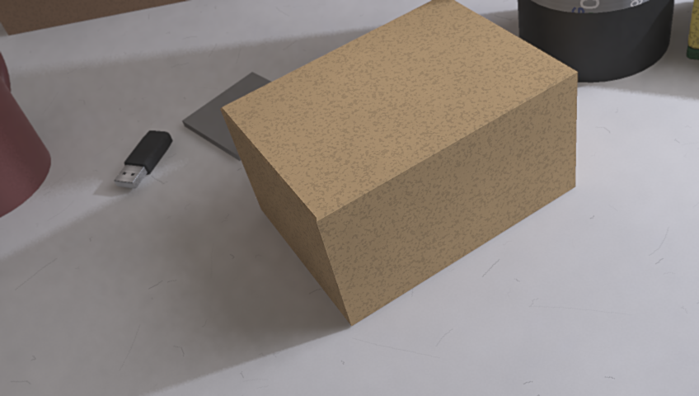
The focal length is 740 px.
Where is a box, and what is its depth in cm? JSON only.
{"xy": [407, 149], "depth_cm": 26.5}
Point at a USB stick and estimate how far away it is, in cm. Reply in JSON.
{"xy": [143, 158], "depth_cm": 38.4}
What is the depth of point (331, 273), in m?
0.27
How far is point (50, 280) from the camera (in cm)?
34.6
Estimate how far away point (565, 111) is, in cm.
28.8
